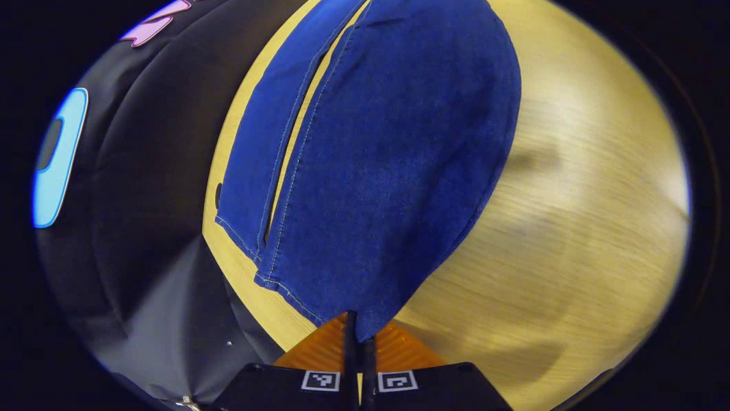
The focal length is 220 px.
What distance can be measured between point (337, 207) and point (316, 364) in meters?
0.109

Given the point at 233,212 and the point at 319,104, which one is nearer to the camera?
the point at 319,104

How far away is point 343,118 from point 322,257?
0.116m

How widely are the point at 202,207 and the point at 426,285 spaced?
1.800 ft

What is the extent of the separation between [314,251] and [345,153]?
0.084m

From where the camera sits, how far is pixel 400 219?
119 mm

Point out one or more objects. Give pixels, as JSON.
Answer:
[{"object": "wooden table", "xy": [581, 191]}]

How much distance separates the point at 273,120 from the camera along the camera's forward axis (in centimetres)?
22.5

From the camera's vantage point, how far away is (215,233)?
0.362 m

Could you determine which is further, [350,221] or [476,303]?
[350,221]

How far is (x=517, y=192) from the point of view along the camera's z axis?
0.281ft

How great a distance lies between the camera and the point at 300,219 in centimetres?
17.0

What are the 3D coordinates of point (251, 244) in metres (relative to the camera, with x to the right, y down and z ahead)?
(-0.135, 0.052, 0.232)

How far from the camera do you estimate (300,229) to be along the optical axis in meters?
0.169

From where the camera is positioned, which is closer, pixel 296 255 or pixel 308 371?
pixel 308 371

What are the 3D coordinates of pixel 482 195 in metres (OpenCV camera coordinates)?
(0.055, -0.006, 0.092)

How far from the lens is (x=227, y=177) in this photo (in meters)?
0.301

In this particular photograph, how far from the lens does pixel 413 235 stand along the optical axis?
11.4 centimetres
